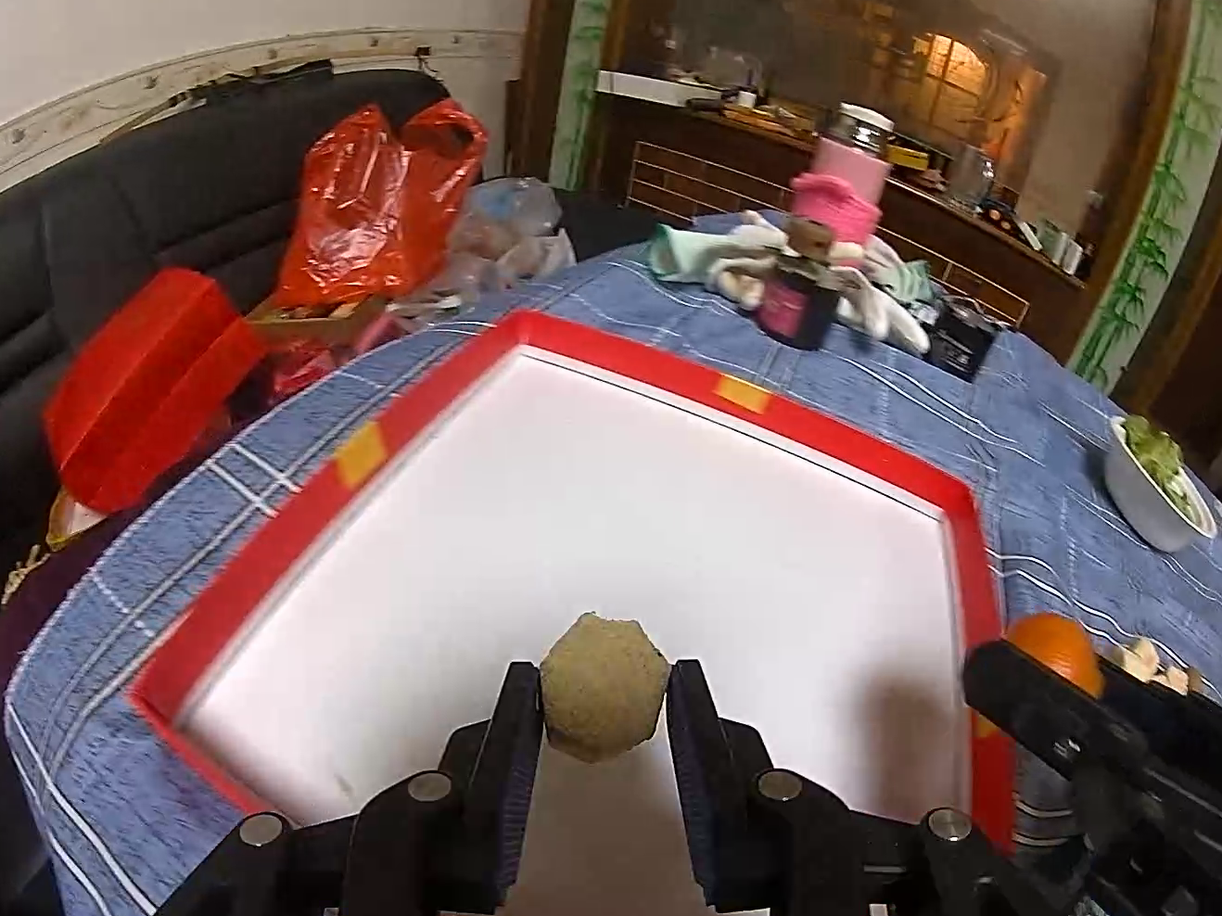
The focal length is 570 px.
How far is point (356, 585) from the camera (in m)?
0.188
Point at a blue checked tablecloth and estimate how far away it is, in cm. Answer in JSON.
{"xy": [953, 387], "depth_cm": 38.0}
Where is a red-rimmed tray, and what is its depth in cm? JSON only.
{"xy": [594, 335], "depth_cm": 28.8}
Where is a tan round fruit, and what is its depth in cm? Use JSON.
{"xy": [603, 690], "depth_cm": 11.0}
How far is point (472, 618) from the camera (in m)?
0.188
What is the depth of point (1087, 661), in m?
0.104
